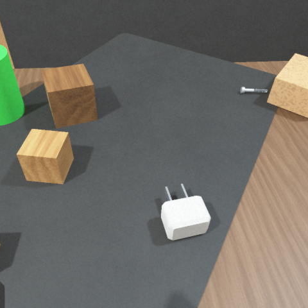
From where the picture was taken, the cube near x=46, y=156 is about 23 centimeters away.
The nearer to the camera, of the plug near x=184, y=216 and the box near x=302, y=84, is the plug.
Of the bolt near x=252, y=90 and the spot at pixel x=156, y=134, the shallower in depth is the spot at pixel x=156, y=134.
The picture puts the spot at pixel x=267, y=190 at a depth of 25 centimeters.
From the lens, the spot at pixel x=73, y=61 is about 73 centimeters away.
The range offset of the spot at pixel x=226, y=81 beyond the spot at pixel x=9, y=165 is 11 centimeters.
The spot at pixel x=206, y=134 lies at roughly 30 centimeters from the camera.
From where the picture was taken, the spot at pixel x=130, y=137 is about 29 centimeters away.
